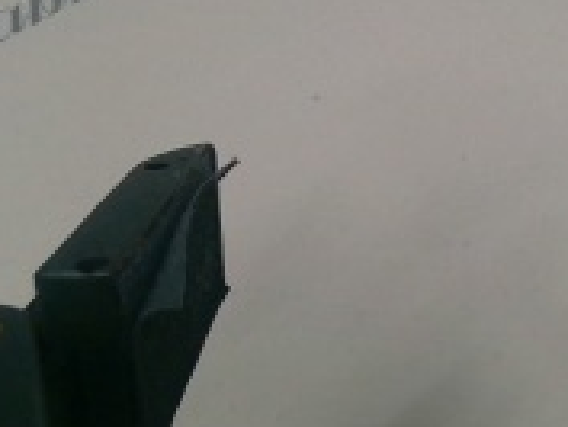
- What's the distance from my viewpoint to the point at column 184, row 290 in inches?
- 3.5in
- For this image, determine the depth of the point at column 155, row 341. Use inches.
- 3.1in
- Please report the distance between the lens and the point at column 344, row 94. Use inches.
- 7.4in
- Can you measure the point at column 65, row 14 to the point at column 344, row 94 in inches?
- 3.5in
